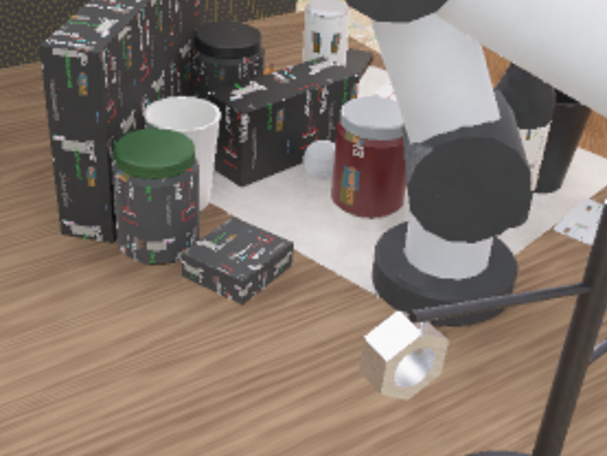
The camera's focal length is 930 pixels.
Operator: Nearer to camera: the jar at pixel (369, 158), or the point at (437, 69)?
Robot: It's the point at (437, 69).
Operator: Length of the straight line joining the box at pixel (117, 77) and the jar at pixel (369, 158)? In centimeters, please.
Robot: About 25.6 cm.
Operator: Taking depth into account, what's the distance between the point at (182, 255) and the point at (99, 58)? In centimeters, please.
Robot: About 18.9 cm, straight-line.
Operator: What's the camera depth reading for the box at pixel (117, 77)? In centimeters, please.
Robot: It's 85.2 cm away.
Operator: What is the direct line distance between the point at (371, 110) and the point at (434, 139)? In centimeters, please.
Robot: They're about 20.0 cm apart.
